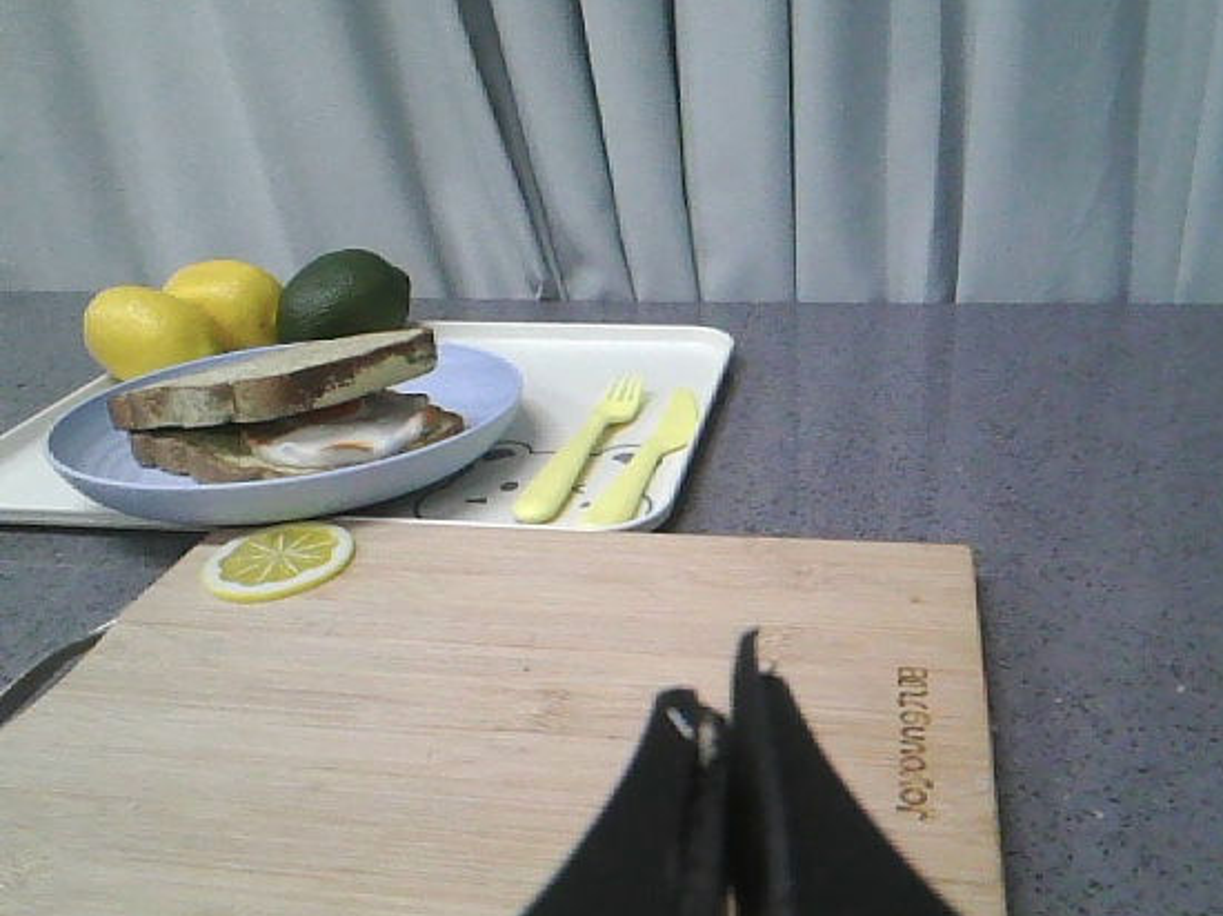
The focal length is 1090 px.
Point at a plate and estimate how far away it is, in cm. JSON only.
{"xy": [476, 383], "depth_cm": 60.2}
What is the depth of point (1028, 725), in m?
0.371
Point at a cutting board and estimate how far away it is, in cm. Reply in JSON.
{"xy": [279, 810], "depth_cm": 33.0}
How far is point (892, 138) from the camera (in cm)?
72.3
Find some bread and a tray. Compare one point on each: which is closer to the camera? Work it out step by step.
Bread: pixel (303, 376), depth ~ 47.4 cm
Tray: pixel (565, 361), depth ~ 68.7 cm
Comparison: 47.4 < 68.7
Closer to the camera: bread
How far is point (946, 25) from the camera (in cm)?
68.3
